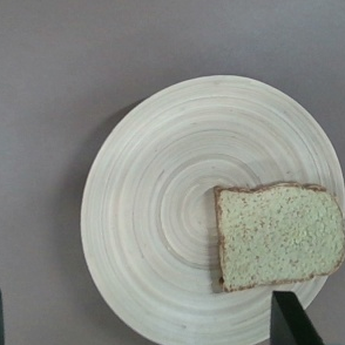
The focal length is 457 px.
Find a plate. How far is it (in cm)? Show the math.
Location: (150, 211)
Edges: (131, 328), (277, 90)
Apparent size = sqrt((277 - 131)^2 + (328 - 90)^2) = 279 px
Real size: about 30.2 cm
Depth = focal length * real size / apparent size = 457 * 30.2 / 279 = 49.5 cm
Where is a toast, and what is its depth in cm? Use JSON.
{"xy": [280, 236], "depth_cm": 51.0}
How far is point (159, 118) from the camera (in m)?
0.481
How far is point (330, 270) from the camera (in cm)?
50.7
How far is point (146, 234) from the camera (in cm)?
49.6
